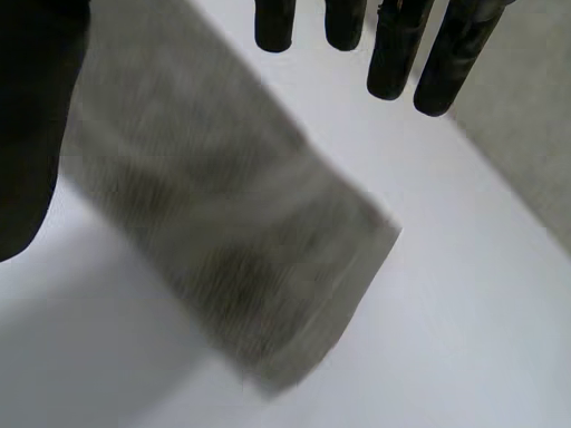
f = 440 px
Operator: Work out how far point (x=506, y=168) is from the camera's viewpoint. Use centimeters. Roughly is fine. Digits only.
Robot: 65
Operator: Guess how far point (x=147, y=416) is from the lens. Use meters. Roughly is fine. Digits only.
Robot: 0.18
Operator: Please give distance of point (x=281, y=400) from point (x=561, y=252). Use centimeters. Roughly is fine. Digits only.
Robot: 56
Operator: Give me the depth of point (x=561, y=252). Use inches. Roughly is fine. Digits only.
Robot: 25
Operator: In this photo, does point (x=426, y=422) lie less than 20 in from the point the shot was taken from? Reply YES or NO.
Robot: YES
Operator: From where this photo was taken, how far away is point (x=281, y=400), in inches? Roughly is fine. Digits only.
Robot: 9
